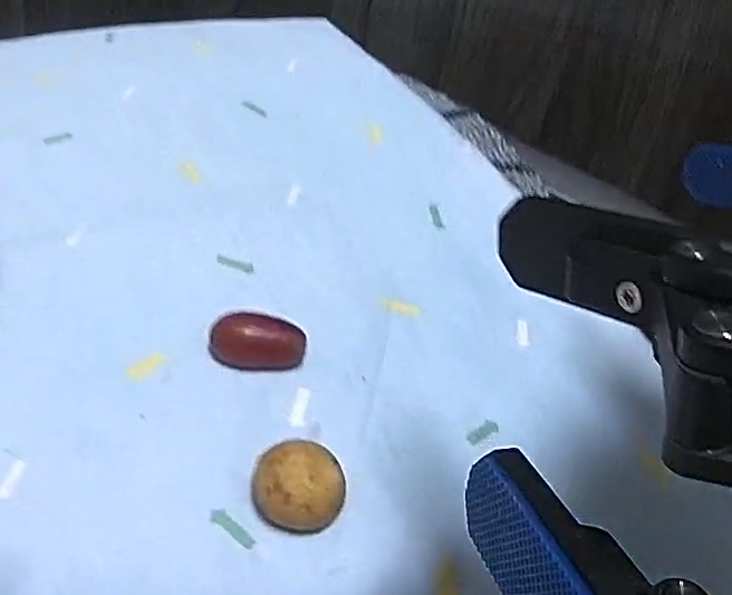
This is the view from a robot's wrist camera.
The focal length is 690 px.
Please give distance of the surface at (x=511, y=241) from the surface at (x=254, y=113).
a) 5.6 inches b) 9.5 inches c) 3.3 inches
b
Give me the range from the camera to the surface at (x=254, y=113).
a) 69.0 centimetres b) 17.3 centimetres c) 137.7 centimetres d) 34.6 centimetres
d
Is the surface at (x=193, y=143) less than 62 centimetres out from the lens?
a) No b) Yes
b
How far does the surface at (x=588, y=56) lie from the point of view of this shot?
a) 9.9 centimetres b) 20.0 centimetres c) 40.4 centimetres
c
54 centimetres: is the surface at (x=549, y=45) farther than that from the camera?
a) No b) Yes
a
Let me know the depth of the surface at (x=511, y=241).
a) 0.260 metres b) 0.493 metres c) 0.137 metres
c
